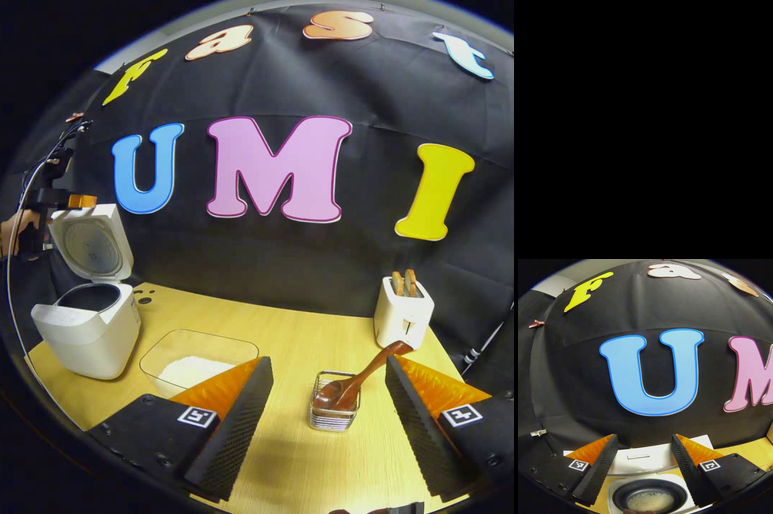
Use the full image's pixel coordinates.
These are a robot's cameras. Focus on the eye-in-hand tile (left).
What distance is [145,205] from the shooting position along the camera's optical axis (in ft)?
2.153

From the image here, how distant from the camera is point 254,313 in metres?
0.698

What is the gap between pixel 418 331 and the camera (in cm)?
40.4

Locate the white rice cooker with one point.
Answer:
(86,335)

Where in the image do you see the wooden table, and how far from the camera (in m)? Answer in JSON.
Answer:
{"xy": [292, 335], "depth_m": 0.577}

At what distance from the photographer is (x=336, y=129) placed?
16.81 inches

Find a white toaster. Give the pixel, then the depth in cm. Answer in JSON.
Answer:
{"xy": [404, 314], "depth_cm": 41.1}

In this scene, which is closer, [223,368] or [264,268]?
[223,368]

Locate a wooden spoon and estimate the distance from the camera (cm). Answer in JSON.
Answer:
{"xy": [367, 367], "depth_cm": 25.4}

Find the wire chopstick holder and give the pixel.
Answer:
(333, 414)

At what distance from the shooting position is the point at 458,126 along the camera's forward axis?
302 mm

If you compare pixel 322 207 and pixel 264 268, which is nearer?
pixel 322 207

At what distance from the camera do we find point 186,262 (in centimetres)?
73.9

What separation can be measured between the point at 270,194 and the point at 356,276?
344 mm

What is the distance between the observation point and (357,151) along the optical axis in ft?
1.441

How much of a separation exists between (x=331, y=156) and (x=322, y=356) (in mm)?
538

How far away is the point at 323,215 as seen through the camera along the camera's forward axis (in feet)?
1.748

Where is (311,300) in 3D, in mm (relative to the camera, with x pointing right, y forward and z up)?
(162, 663, -151)

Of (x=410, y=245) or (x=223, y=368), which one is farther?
(x=410, y=245)

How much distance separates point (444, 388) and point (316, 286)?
57.9 centimetres

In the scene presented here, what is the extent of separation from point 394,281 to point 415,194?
0.269 meters

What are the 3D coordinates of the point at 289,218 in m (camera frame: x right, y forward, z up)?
(0.079, 0.563, 0.109)
